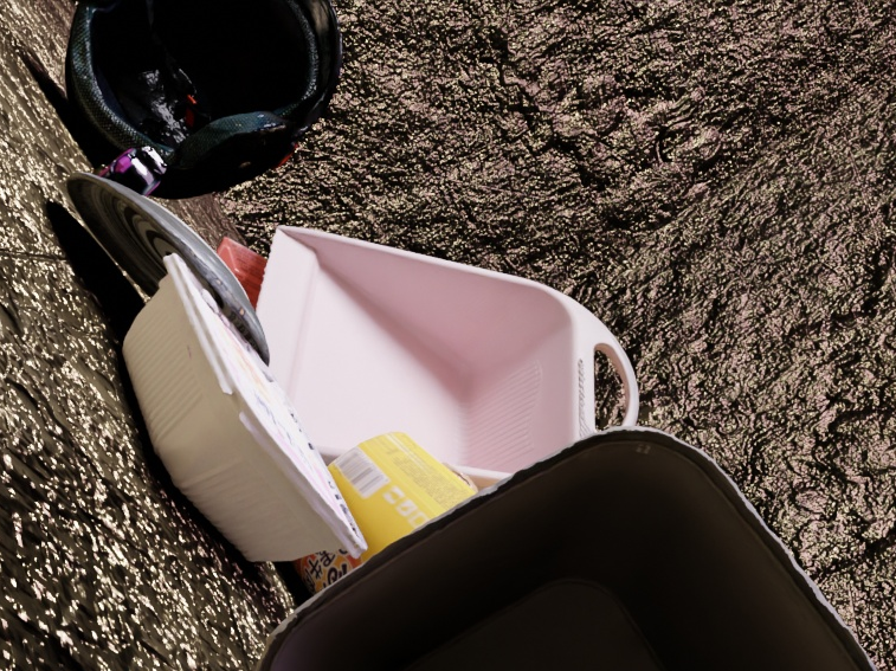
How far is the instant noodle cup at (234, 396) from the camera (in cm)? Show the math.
Endpoints: (168, 254), (338, 550)
Actual size ~ 18.7 cm
Size in pixels = sqrt((338 - 168)**2 + (550 - 254)**2) = 341 px
Focal length ~ 1090 px
Depth = focal length * actual size / size in pixels = 1090 * 18.7 / 341 = 59.8 cm
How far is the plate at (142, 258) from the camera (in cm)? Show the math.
Endpoints: (68, 176), (269, 356)
Actual size ~ 17.6 cm
Size in pixels = sqrt((269 - 68)**2 + (356 - 176)**2) = 270 px
Depth = focal length * actual size / size in pixels = 1090 * 17.6 / 270 = 71.1 cm
